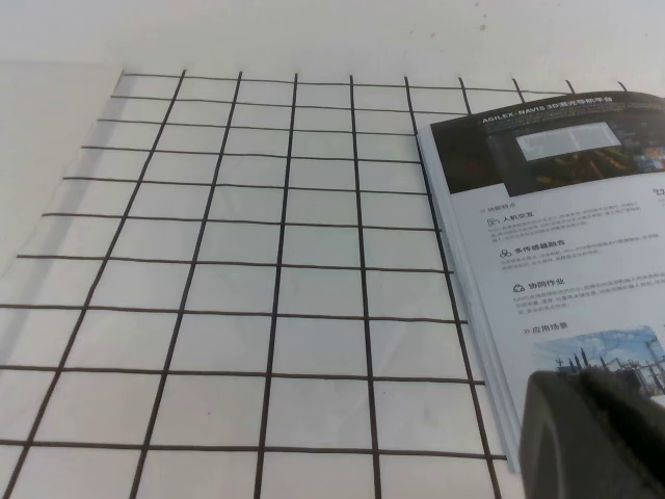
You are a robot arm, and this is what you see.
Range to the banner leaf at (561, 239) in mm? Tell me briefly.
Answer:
Roughly 360 millimetres.
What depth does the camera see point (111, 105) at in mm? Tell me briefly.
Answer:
About 485 millimetres from the camera.
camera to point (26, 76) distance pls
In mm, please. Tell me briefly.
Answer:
512 millimetres, roughly.
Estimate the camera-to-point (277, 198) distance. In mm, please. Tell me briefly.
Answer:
It's about 404 millimetres away.
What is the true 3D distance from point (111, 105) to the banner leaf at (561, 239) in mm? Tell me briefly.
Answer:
About 341 millimetres, straight-line.
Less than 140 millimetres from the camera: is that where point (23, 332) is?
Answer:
No
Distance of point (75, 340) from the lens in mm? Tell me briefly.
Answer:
Estimated at 310 millimetres.
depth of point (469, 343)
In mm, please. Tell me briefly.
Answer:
Close to 318 millimetres.
